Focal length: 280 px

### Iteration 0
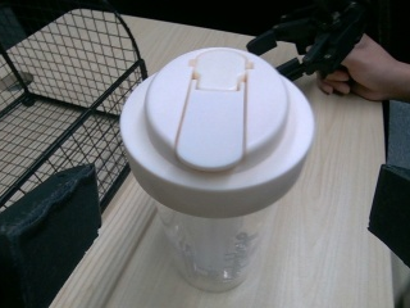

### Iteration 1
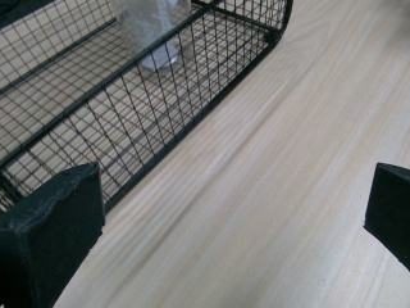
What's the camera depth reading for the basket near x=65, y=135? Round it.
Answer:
11 in
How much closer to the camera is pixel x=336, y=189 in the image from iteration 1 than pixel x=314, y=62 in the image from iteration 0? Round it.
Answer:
3 in
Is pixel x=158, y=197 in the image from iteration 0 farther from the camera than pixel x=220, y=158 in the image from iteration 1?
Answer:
No
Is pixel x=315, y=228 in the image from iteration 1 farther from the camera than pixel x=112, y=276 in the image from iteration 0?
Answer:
No
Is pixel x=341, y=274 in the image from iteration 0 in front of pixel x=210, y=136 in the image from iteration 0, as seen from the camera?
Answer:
No
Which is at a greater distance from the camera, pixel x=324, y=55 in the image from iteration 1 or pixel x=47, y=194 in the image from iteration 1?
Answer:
Pixel x=324, y=55 in the image from iteration 1
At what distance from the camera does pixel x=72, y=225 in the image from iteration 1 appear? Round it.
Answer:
3 in
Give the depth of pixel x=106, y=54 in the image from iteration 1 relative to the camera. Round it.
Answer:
14 in
